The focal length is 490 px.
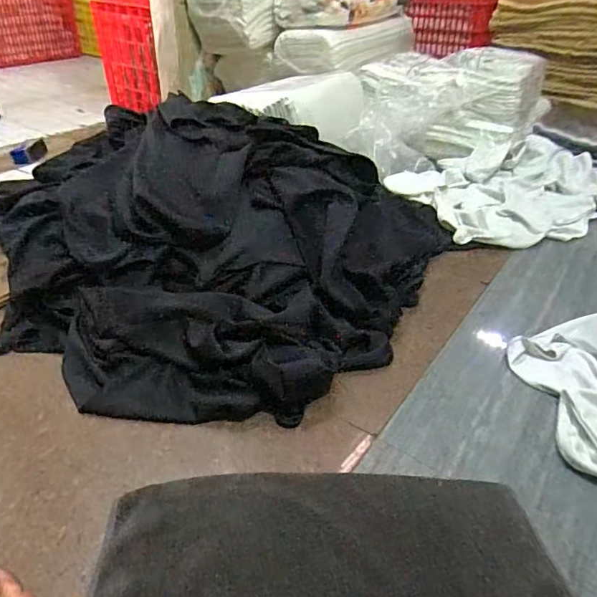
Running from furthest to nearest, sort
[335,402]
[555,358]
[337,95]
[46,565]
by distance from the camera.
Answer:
[337,95] > [555,358] > [335,402] > [46,565]

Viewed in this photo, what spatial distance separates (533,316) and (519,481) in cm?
51.6

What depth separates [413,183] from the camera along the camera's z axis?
1766mm

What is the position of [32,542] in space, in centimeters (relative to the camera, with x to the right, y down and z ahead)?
(-37.1, 34.1, 66.8)

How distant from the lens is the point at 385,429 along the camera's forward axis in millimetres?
857

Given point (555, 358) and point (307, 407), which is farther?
point (555, 358)

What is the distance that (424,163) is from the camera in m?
1.906

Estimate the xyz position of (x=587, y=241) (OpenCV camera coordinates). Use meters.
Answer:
(0.898, -0.173, 1.545)

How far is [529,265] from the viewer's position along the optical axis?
1.398 m

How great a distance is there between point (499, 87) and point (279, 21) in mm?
1017

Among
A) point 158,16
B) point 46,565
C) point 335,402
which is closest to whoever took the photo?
point 46,565

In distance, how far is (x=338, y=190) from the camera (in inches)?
47.35

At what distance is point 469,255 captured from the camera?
1.388 m

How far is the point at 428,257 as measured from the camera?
132.9 centimetres

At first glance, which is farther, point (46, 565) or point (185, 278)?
point (185, 278)

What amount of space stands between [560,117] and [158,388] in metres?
2.090

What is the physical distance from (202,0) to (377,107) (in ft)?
3.305

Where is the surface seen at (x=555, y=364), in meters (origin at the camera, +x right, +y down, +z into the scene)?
(0.518, 0.134, 0.985)

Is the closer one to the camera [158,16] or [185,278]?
[185,278]

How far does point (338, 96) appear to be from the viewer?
7.172 feet

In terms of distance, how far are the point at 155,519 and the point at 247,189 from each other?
804 millimetres

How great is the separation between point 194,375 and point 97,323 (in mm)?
261

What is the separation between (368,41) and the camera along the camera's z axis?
232.1 cm
